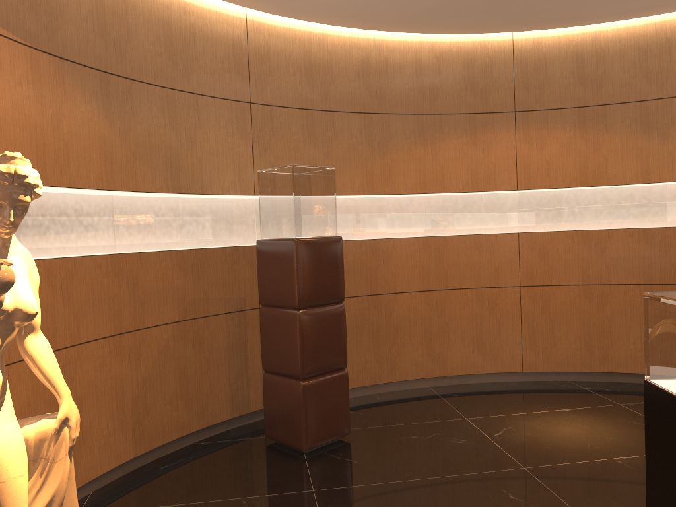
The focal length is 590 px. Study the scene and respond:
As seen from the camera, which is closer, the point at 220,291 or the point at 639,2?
the point at 220,291

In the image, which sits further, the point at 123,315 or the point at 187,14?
the point at 187,14

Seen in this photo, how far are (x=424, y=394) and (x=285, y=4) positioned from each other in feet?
11.7

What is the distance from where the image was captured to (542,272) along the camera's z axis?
5.59 meters

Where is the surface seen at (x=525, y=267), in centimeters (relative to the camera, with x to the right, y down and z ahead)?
(179, 13, 561)

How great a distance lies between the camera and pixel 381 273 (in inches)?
213

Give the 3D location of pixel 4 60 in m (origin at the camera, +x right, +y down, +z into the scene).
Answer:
(-1.70, -0.98, 2.98)

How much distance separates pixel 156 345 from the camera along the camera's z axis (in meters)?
4.03

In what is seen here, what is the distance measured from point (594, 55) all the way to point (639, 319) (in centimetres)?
247

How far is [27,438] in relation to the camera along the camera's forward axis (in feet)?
6.82

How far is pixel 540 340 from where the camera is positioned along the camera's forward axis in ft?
18.4

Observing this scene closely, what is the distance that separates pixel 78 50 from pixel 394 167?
9.40 feet

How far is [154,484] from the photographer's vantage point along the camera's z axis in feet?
12.0

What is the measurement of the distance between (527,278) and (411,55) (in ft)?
7.80

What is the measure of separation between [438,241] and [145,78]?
2.96m

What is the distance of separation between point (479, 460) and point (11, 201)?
10.4ft

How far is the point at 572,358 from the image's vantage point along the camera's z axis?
558 cm

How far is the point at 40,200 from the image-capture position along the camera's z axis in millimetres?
3204

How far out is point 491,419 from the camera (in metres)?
4.62

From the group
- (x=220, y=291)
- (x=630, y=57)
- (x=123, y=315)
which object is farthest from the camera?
(x=630, y=57)

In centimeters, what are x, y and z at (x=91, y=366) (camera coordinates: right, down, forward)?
(-149, 68, 353)

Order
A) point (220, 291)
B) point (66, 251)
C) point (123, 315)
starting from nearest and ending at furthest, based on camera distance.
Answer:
1. point (66, 251)
2. point (123, 315)
3. point (220, 291)
